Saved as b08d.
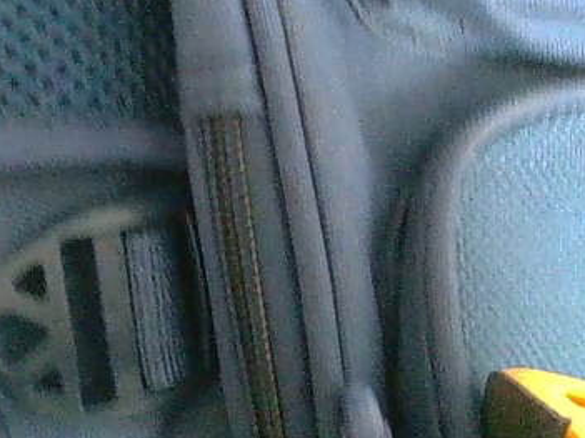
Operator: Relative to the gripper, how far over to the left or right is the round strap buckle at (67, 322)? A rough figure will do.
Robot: Left 25mm
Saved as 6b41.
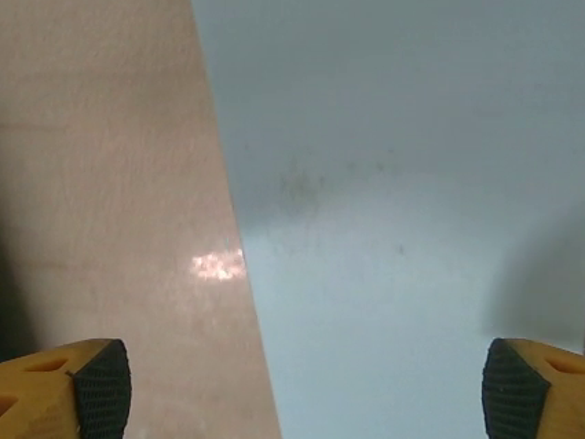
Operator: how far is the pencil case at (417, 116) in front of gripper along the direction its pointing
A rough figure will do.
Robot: 18mm
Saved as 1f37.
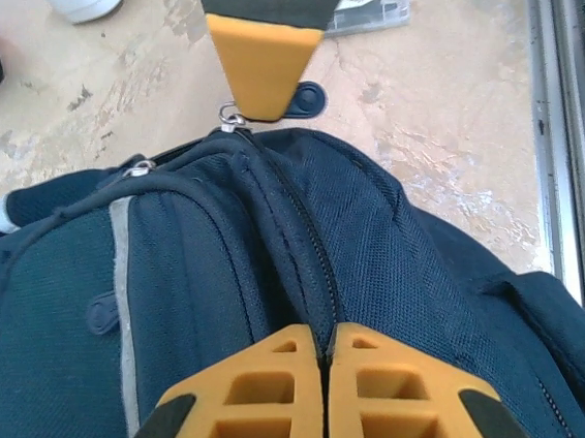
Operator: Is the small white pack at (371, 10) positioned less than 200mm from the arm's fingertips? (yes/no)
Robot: No
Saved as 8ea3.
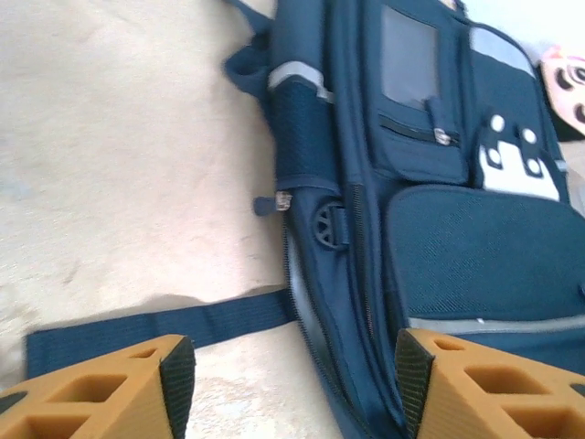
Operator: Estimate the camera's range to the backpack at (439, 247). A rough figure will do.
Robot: 248mm
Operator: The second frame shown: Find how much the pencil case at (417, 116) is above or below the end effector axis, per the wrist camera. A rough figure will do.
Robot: Up 41mm
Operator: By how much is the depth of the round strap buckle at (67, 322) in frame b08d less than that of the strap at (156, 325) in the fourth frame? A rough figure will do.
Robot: 106mm
